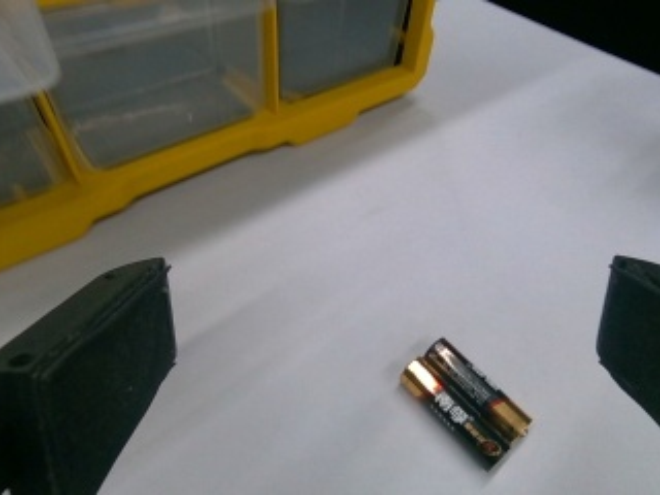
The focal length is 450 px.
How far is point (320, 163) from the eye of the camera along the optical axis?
294 mm

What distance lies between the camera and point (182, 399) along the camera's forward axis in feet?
0.610

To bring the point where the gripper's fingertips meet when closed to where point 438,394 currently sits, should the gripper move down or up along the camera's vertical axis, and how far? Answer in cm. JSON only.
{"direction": "down", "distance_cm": 5.4}

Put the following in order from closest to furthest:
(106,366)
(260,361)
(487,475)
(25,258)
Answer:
1. (106,366)
2. (487,475)
3. (260,361)
4. (25,258)

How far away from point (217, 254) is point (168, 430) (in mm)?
91

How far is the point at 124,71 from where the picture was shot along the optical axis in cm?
21.5

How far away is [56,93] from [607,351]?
9.00 inches

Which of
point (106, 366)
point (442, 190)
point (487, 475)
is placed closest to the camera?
point (106, 366)

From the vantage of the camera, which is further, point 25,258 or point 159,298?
point 25,258

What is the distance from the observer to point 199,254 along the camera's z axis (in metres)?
0.237

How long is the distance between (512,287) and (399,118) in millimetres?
162

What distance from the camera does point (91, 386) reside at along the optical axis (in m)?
0.066

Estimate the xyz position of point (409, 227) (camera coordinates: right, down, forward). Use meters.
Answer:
(0.047, -0.011, 0.261)

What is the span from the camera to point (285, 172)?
0.286m

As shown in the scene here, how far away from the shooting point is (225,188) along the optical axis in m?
0.272

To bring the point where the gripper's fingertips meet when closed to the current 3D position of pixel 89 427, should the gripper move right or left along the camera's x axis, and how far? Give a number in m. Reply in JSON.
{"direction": "left", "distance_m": 0.047}

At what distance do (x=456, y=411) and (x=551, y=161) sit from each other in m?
0.216

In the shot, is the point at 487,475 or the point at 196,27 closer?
the point at 487,475

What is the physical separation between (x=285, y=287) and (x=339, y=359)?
1.86 inches

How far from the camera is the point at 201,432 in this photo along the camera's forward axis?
0.583ft

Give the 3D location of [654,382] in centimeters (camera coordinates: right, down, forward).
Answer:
(5.8, 2.4, 7.7)

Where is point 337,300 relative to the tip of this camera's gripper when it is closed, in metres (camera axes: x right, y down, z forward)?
(-0.008, 0.019, 0.111)

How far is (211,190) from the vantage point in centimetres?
27.0

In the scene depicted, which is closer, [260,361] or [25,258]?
[260,361]

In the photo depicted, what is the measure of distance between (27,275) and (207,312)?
0.301 ft

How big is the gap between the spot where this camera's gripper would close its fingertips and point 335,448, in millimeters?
97

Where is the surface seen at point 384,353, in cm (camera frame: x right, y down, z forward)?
(2.5, 4.9, 20.6)
